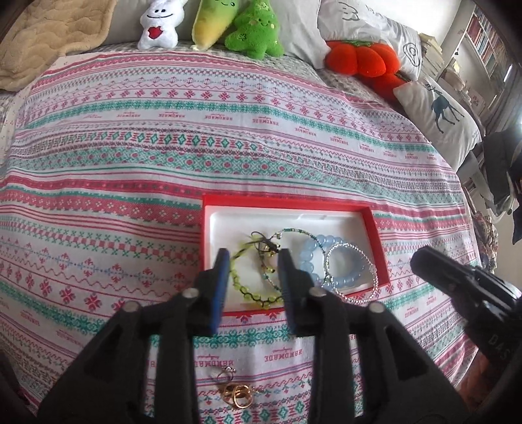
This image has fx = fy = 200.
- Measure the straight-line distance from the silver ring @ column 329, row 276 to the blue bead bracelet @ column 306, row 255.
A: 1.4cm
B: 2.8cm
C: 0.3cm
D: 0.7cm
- B: 2.8cm
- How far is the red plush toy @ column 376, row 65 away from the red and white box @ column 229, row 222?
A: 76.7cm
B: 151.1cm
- A: 76.7cm
